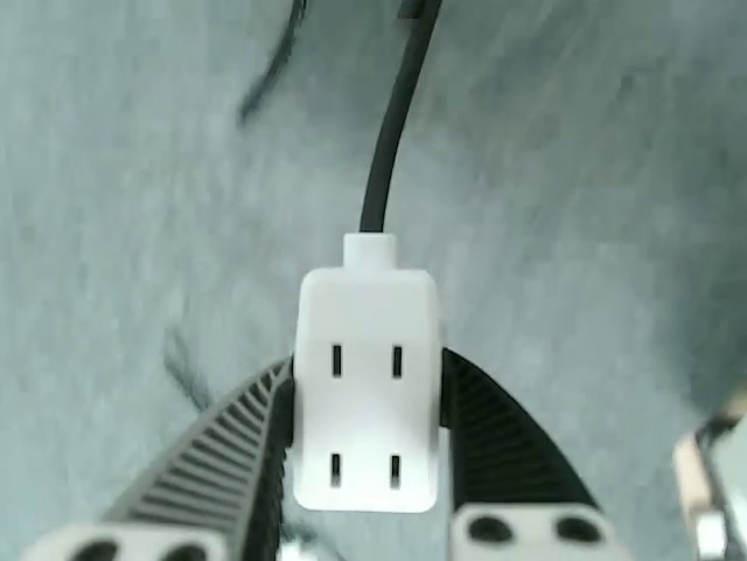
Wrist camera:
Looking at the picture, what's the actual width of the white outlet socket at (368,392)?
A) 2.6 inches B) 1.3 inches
B
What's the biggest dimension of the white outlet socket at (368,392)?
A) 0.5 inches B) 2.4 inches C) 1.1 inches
B
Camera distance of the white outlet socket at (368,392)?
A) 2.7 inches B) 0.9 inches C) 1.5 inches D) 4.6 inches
D
